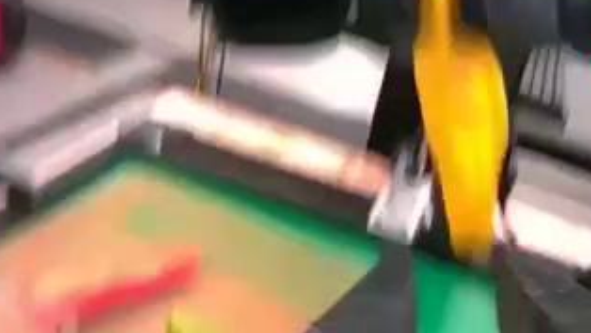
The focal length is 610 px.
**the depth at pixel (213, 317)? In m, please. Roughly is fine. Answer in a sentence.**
The distance between the lens and pixel (213, 317) is 0.52 meters.

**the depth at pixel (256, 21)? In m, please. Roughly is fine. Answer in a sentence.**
The distance between the lens and pixel (256, 21) is 0.20 meters.

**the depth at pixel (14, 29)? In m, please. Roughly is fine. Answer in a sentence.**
The distance between the lens and pixel (14, 29) is 2.91 meters.

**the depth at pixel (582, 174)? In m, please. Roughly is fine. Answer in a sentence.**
The distance between the lens and pixel (582, 174) is 0.90 meters.

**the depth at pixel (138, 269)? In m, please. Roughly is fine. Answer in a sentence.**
The distance between the lens and pixel (138, 269) is 0.55 meters.

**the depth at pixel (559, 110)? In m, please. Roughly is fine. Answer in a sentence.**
The distance between the lens and pixel (559, 110) is 0.97 meters.

